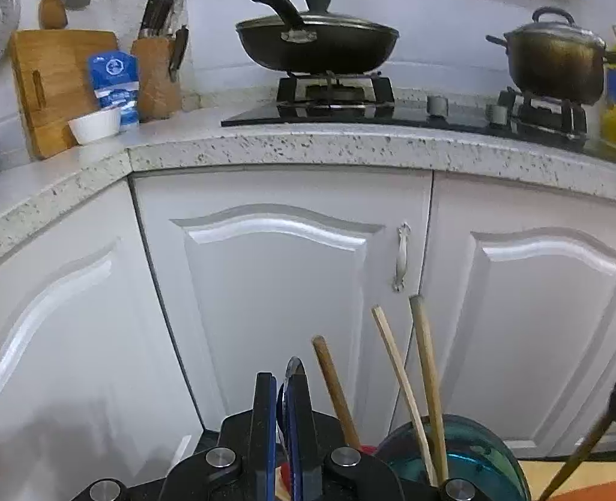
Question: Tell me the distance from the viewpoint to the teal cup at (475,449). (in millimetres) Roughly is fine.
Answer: 197

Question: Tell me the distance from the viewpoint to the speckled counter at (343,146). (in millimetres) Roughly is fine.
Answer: 444

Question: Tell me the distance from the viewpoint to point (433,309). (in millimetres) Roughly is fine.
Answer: 559

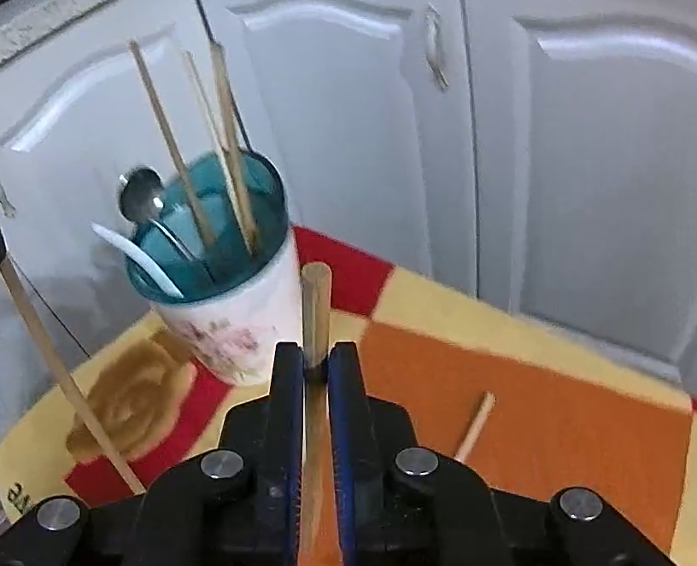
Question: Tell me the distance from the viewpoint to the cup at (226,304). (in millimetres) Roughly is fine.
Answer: 319

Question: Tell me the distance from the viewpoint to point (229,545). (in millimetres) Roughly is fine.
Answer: 70

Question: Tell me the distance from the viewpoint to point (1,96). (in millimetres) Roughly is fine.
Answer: 534

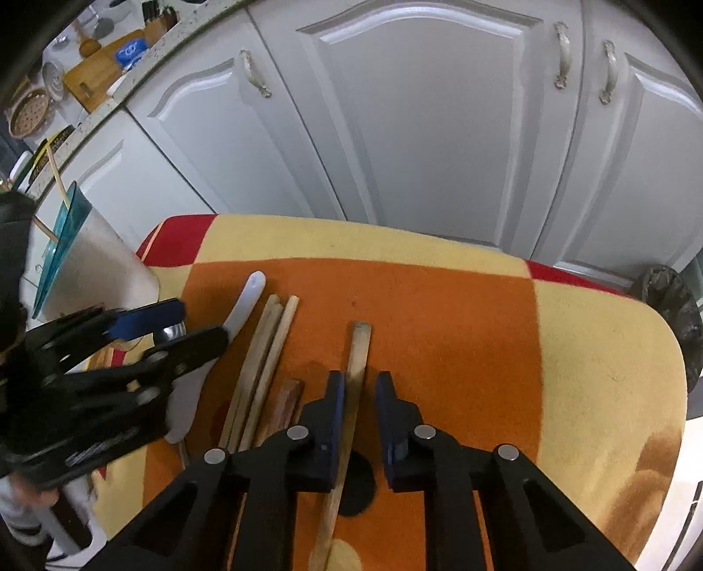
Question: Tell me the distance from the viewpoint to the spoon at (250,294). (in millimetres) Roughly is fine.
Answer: 165

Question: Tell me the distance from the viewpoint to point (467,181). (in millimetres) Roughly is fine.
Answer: 411

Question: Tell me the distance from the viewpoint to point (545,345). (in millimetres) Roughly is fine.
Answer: 112

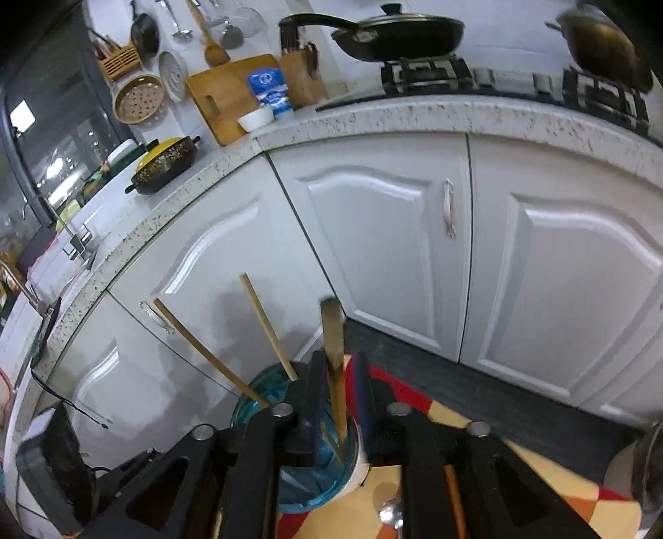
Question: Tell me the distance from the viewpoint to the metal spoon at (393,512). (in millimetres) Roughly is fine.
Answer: 161

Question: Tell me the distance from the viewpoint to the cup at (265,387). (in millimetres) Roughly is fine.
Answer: 205

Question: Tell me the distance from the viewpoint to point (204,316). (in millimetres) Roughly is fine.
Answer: 541

